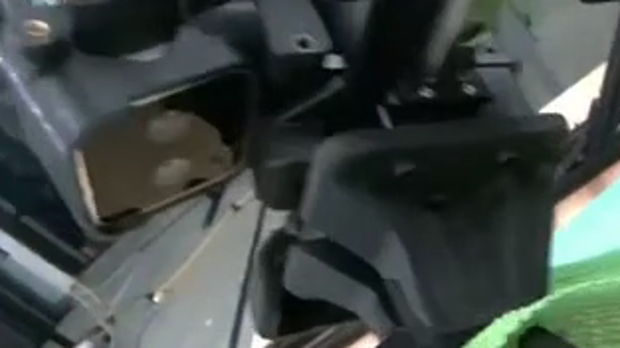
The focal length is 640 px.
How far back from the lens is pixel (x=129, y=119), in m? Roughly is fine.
0.15 metres

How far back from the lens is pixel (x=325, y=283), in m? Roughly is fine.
0.17 metres

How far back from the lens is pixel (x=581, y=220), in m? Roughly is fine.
0.57 metres

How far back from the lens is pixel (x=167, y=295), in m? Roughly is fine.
4.59 metres

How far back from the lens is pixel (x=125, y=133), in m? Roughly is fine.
0.15 metres

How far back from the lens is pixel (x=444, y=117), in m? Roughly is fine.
0.14 metres

